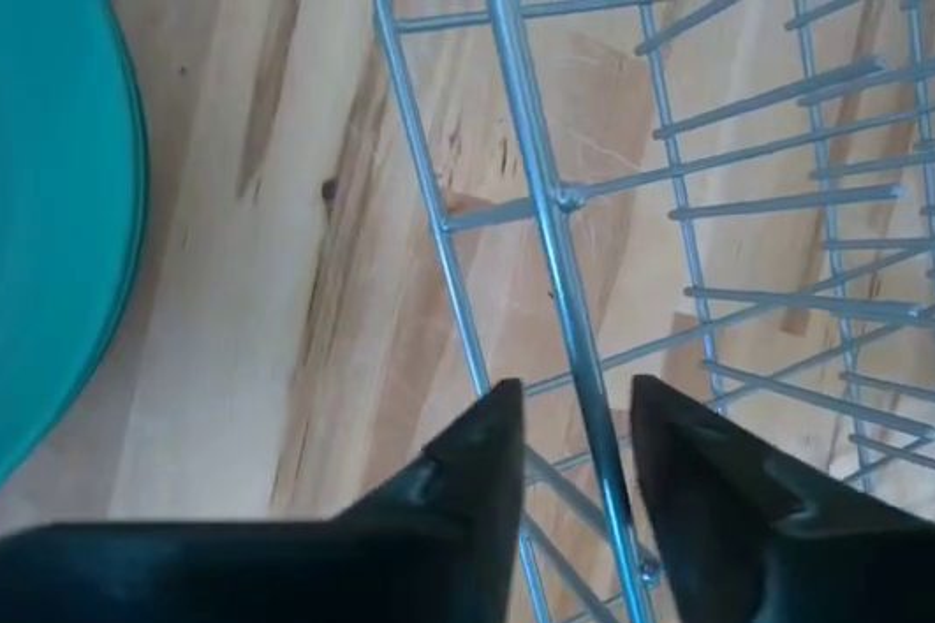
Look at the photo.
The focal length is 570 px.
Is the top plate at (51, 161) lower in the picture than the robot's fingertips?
No
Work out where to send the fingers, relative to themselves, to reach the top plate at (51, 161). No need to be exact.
Left: 16 cm, up: 4 cm and forward: 9 cm
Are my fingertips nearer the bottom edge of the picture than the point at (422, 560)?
No
